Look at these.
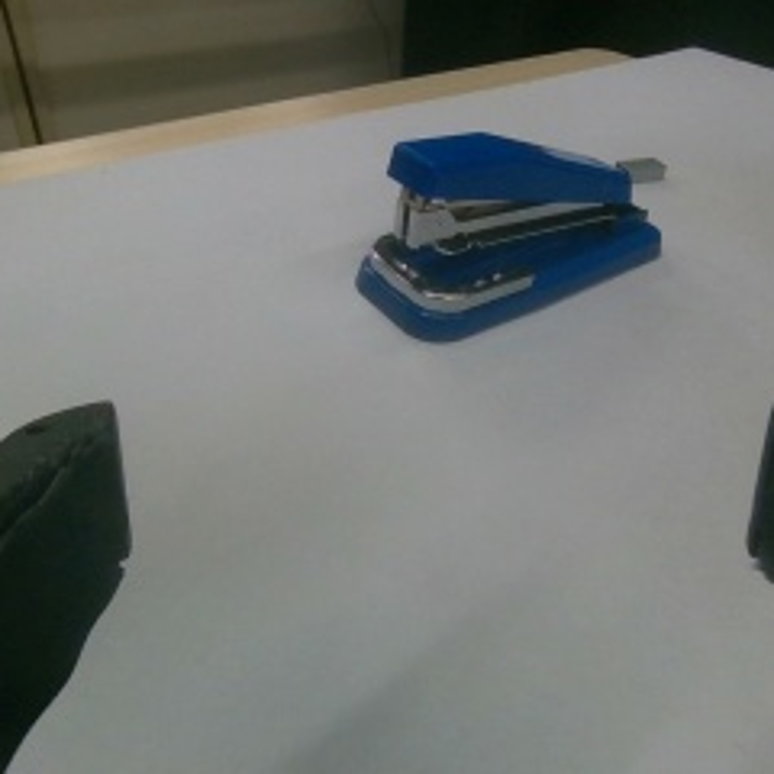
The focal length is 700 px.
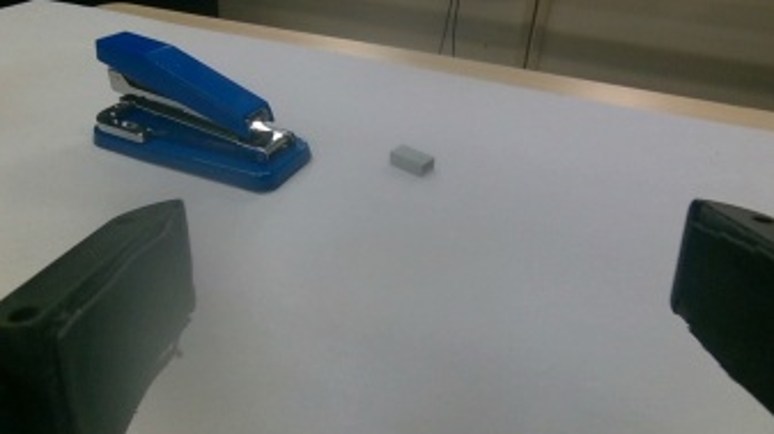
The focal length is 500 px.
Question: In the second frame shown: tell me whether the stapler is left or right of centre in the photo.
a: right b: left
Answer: b

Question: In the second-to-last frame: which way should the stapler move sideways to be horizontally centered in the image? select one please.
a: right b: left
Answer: b

